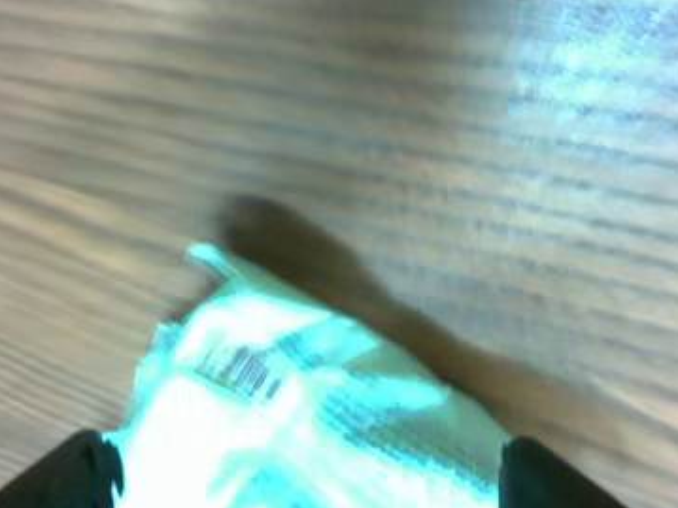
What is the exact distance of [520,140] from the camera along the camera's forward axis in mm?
134

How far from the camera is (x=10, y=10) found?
14.3 centimetres

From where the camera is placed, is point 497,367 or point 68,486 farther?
point 497,367

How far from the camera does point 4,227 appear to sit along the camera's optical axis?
0.159 m

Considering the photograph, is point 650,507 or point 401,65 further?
point 650,507

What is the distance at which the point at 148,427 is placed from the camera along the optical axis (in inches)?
5.71

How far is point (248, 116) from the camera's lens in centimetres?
14.1

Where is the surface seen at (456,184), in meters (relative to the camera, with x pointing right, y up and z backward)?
(0.026, 0.016, -0.139)

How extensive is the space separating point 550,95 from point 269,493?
4.25 inches

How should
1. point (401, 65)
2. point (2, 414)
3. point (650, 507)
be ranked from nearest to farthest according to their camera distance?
point (401, 65)
point (650, 507)
point (2, 414)

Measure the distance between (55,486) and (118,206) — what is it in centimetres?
9.1

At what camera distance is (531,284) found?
142 mm

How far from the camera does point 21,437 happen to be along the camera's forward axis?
17.8 centimetres

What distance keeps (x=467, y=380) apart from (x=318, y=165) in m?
0.064

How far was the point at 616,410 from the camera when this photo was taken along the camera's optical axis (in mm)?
148

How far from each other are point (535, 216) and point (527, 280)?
0.050 feet

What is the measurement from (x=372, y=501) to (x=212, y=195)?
7.9 cm

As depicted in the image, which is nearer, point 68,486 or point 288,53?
point 68,486

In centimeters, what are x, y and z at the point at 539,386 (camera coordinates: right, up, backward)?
(4.8, -3.2, -14.9)

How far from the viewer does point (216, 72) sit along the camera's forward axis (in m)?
0.140

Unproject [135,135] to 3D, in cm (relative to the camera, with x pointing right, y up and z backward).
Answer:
(-4.9, 2.9, -14.7)

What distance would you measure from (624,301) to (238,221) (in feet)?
0.299

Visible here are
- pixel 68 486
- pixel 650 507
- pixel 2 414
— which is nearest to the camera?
pixel 68 486
